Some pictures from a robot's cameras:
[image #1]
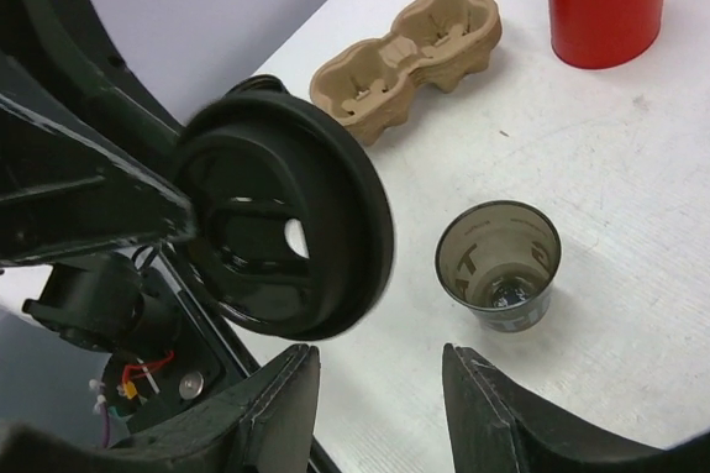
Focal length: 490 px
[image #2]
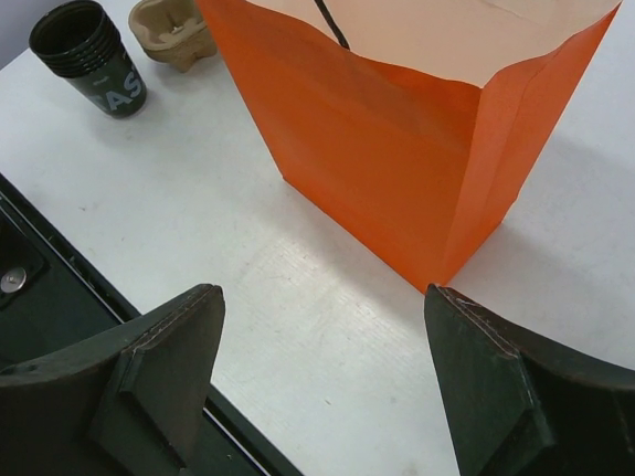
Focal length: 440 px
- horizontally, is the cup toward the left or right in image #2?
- Left
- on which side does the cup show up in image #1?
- Right
